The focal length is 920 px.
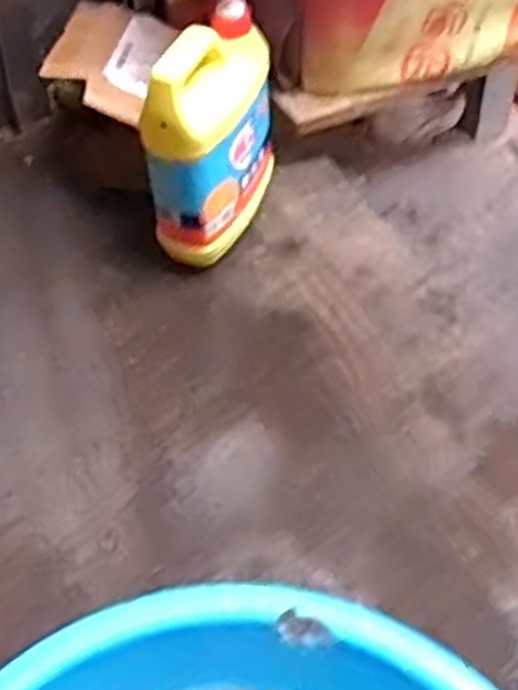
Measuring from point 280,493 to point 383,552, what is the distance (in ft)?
0.28

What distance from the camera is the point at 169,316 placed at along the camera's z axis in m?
0.82

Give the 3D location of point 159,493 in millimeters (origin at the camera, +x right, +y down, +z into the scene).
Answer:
(-77, 110, 726)

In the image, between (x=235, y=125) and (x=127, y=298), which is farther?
(x=127, y=298)

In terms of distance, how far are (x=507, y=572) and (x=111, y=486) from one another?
29.5cm

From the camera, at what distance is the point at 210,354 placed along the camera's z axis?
797 millimetres

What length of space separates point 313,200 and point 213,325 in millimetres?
182

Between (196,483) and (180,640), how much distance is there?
205 millimetres

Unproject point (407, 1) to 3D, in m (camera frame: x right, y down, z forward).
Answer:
(0.140, -0.321, 0.826)

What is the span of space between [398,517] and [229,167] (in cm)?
30.4

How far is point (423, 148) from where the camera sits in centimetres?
113.3

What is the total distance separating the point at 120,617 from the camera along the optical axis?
20.84 inches

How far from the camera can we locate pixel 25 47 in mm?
956

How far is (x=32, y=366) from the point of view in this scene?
0.79m

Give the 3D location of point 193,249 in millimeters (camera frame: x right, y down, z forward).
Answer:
(-58, -85, 808)

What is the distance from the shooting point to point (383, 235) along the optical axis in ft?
2.88

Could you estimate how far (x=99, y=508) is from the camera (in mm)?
720

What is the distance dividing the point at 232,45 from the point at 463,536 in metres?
0.42

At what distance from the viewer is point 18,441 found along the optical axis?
747mm
